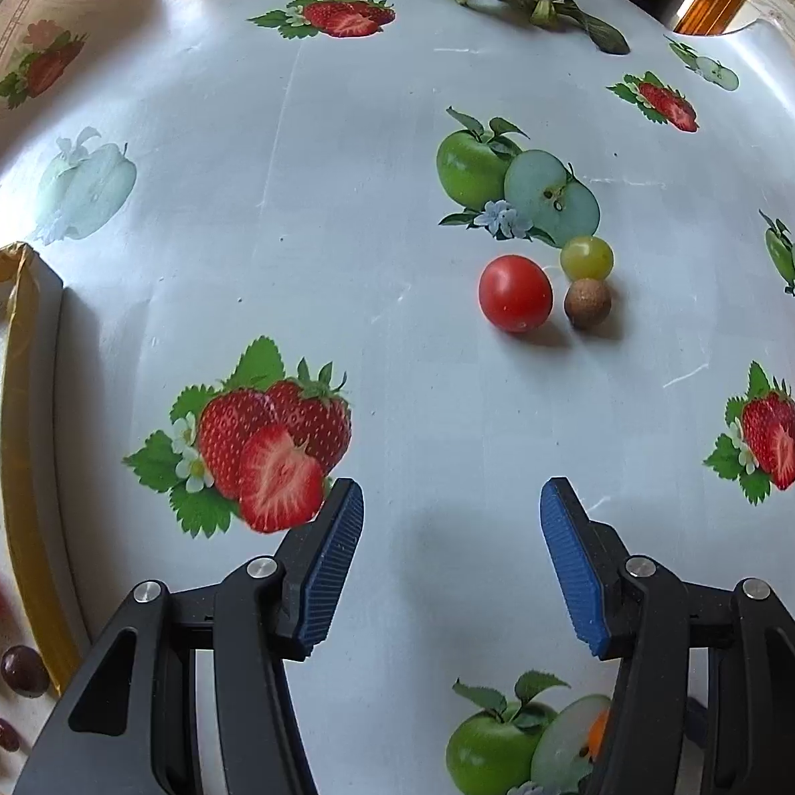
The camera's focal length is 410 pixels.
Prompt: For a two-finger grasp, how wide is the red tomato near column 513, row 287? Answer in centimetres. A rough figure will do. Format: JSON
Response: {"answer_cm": 3}

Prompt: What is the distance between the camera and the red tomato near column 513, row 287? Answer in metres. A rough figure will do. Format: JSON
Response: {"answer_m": 0.16}

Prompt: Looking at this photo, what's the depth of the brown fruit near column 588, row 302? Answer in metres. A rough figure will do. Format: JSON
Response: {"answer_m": 0.16}

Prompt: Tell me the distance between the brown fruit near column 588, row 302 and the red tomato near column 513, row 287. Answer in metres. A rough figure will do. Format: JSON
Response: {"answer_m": 0.04}

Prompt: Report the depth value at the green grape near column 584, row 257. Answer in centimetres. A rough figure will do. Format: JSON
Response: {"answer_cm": 17}

